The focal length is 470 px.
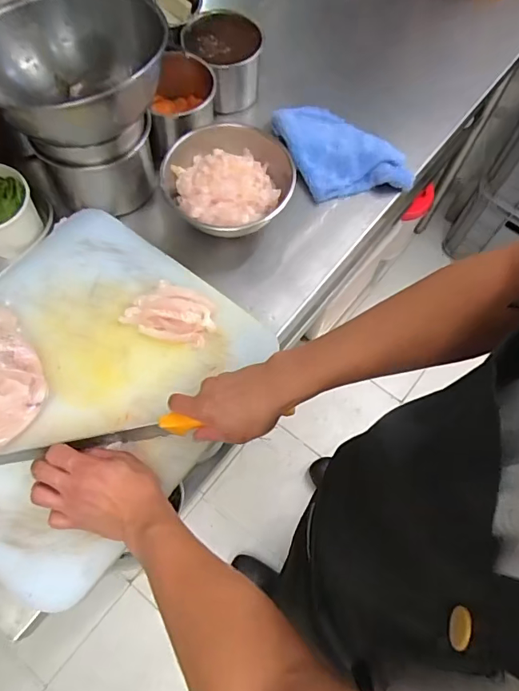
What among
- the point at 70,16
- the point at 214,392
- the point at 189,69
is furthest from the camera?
the point at 189,69

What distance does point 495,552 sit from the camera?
174 millimetres

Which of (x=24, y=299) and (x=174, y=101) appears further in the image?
(x=174, y=101)

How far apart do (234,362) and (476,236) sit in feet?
3.897

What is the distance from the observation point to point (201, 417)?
0.460 m

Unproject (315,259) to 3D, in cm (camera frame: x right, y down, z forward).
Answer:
(7.7, -11.8, 65.4)

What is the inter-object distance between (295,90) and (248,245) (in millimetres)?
627

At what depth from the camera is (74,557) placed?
18.55 inches

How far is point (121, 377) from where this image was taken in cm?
54.9

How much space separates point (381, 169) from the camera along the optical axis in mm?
697

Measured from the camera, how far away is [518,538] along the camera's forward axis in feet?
0.547

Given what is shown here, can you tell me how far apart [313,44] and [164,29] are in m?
0.596

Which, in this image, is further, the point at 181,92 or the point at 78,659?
the point at 78,659

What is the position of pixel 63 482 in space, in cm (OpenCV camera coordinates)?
(-19.1, 13.4, 44.9)

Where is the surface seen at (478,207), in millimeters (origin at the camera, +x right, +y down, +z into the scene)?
(618, -388, 1353)

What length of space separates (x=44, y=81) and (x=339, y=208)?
411 millimetres

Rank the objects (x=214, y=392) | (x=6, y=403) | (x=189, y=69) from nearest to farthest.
1. (x=214, y=392)
2. (x=6, y=403)
3. (x=189, y=69)

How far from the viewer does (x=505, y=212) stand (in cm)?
133.3

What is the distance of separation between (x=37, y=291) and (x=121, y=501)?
0.297m

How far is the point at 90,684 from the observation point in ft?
3.689

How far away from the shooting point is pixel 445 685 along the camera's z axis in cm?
17.2

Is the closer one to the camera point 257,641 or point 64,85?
point 257,641

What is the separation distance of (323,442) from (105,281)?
2.778 feet
